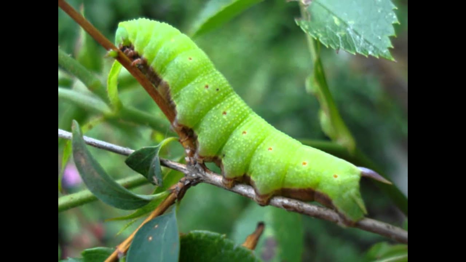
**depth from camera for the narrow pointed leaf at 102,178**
approximately 8.6 cm

